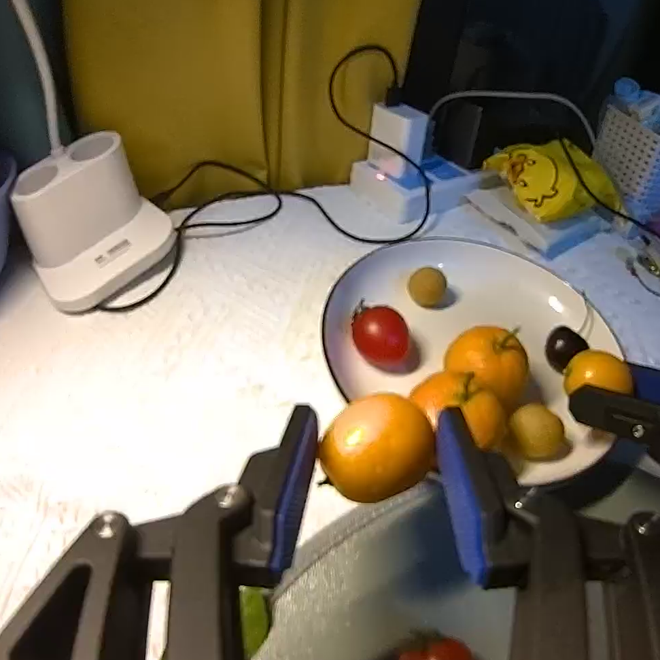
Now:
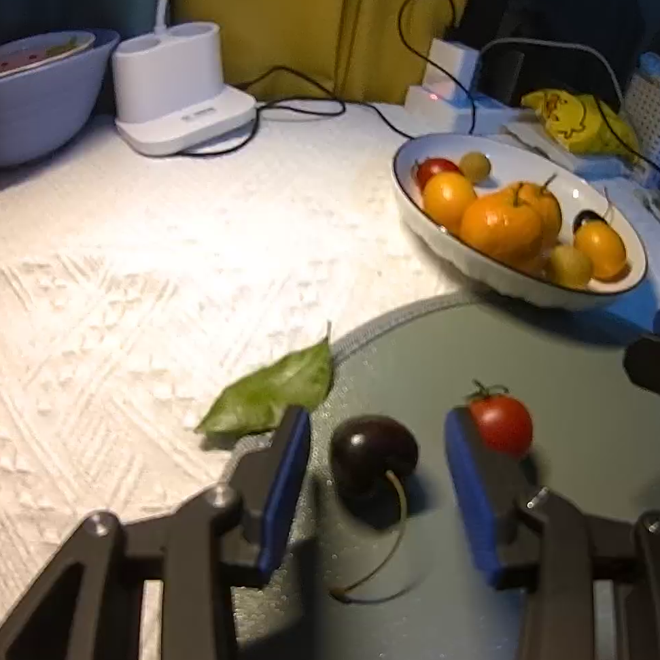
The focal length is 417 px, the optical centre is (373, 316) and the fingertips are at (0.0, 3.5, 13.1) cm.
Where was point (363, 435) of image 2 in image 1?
out of view
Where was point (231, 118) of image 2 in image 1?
[147, 256]
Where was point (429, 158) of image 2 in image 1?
[367, 307]
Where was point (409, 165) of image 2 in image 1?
[343, 318]
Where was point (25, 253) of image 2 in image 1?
out of view
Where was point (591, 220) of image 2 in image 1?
[569, 343]
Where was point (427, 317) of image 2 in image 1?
[370, 527]
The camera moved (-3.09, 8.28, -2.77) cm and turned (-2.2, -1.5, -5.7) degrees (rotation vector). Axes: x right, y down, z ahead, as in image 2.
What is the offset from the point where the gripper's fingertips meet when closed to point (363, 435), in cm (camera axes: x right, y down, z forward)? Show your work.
Same point in image 1: out of view, so can't triangulate
Depth ~ 12.1 cm
Right of the camera = (x - centre x) * depth / focal length = (363 - 373) * 12.1 / 417 = -0.3 cm
Down from the camera = (y - centre y) * depth / focal length = (435 - 316) * 12.1 / 417 = 3.5 cm
Offset = (right, down, depth) - fingertips = (-0.3, 3.5, 12.1) - (0.0, 3.5, 13.1) = (-0.3, 0.0, -1.0) cm
If I closed now, would that point be between the fingertips? yes
